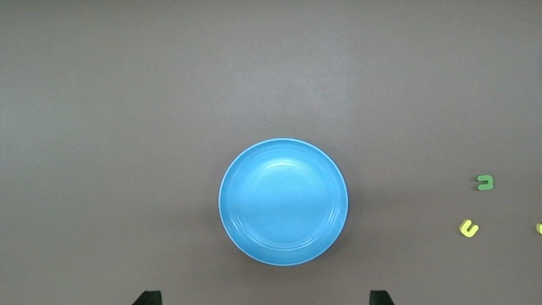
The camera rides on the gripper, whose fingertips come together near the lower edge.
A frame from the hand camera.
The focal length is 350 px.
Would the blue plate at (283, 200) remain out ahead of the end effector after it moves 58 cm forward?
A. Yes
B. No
B

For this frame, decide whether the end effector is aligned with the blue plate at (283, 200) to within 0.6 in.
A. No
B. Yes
A

